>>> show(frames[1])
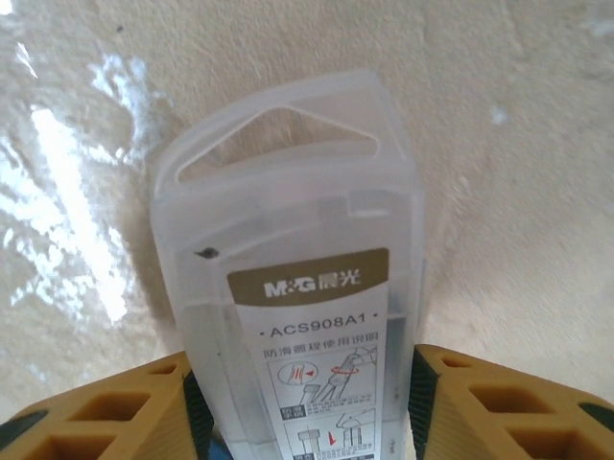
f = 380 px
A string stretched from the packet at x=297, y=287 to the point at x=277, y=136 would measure 2.8 cm.
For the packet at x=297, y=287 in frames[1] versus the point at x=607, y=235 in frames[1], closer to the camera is the packet at x=297, y=287 in frames[1].
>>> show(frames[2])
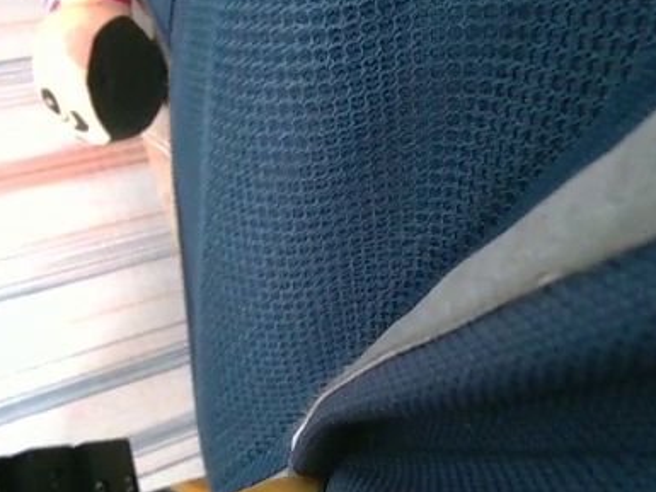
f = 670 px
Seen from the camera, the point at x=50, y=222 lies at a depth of 66.4 cm.
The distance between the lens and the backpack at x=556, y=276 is 5.7 cm.
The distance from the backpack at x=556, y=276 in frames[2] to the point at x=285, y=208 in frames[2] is 4.4 cm.
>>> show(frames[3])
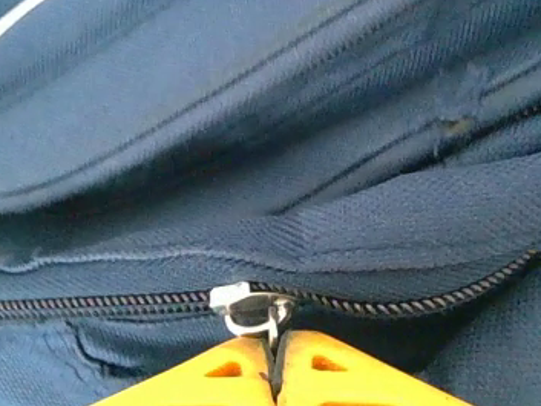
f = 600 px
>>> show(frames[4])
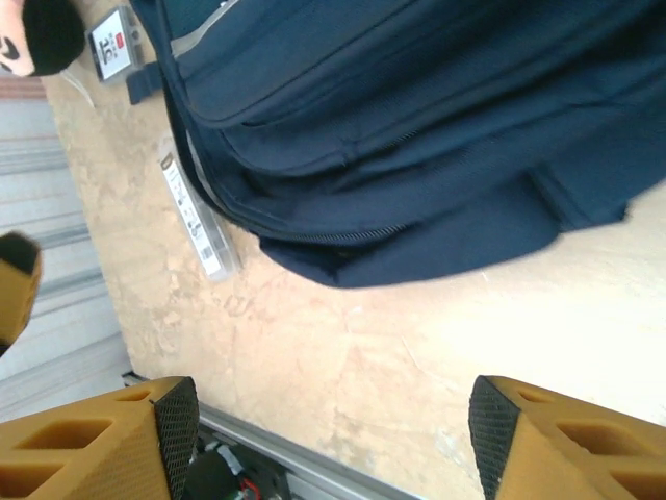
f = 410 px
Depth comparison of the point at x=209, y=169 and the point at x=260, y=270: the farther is the point at x=260, y=270.
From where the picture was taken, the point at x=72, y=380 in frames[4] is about 62.0 cm away.
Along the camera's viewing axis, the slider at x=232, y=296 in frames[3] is 9.5 cm out.
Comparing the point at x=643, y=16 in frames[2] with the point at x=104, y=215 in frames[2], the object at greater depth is the point at x=104, y=215 in frames[2].
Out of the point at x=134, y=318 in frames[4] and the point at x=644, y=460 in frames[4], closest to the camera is the point at x=644, y=460 in frames[4].
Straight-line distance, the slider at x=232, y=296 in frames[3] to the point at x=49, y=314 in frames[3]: 3.8 cm.
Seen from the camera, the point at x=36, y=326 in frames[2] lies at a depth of 64.3 cm.
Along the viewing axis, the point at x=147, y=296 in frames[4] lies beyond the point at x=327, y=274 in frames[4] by 29.5 cm.
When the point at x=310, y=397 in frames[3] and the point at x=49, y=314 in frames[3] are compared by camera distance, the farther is the point at x=49, y=314 in frames[3].
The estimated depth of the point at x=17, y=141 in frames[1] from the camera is 6.6 cm.
